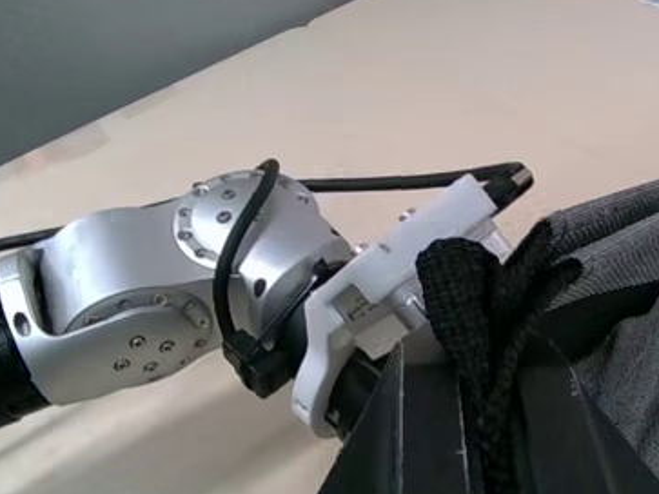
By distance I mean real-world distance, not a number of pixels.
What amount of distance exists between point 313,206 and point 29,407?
124 millimetres

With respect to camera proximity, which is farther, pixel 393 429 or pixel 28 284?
pixel 28 284

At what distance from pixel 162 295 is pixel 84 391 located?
5.2 cm

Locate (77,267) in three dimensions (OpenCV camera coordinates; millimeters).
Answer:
(-83, 7, 245)

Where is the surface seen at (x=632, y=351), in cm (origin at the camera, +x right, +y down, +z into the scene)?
(5.1, 1.8, 11.6)

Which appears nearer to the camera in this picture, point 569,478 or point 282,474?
point 569,478

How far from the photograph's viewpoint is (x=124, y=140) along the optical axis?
24.81 inches

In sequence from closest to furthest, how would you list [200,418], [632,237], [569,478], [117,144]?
1. [569,478]
2. [632,237]
3. [200,418]
4. [117,144]

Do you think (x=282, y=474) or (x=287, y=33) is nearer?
(x=282, y=474)

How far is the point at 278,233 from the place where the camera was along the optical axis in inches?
9.70

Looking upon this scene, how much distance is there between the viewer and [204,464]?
0.305 m

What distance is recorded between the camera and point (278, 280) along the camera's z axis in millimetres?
239

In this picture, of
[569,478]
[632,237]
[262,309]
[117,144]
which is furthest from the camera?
[117,144]

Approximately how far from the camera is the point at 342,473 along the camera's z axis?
0.067m

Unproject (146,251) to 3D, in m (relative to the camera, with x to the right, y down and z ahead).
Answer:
(-0.061, 0.002, 0.248)

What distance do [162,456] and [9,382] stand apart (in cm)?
8.8

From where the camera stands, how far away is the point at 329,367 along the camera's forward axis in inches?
8.48

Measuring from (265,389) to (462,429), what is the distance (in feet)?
0.612

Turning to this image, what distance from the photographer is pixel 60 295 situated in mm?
246

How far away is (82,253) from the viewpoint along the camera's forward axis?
246mm

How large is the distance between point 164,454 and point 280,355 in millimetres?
107

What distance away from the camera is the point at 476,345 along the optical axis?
0.249 ft
